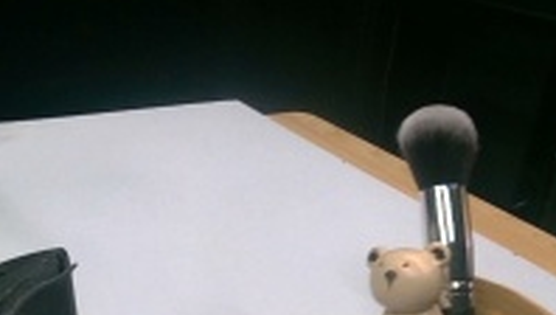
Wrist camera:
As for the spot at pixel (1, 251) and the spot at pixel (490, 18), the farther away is the spot at pixel (490, 18).
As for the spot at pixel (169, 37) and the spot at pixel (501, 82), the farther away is the spot at pixel (501, 82).
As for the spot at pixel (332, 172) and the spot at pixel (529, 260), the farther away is the spot at pixel (332, 172).
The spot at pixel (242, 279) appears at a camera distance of 381 millimeters.
